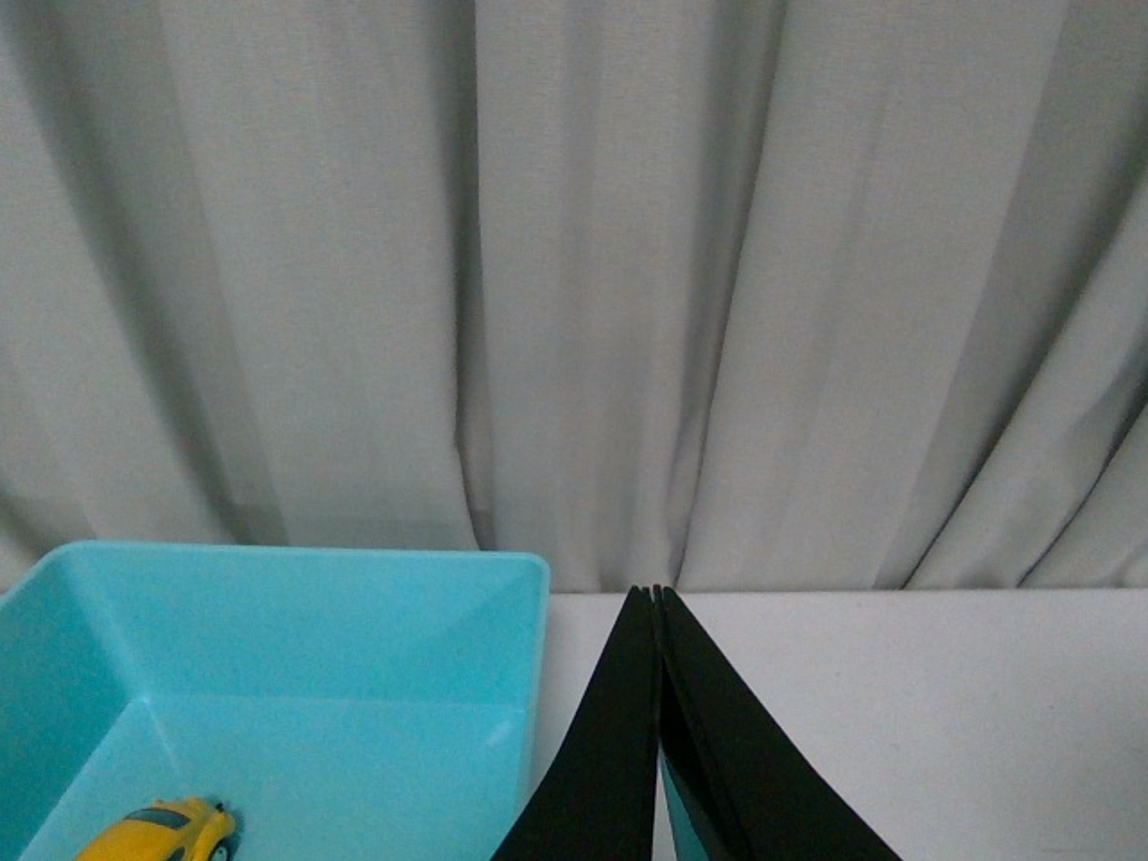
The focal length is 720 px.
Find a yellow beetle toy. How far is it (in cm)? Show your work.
Position in the image: (164, 834)
Edge pixels: (104, 828), (235, 828)
Apparent size = 235 − 104 = 131 px
Real size ≈ 5.5 cm
Depth = focal length × real size ÷ apparent size = 720 × 5.5 ÷ 131 = 30.2 cm
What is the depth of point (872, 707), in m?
0.40
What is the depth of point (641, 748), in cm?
6.8
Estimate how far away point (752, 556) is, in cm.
45.3
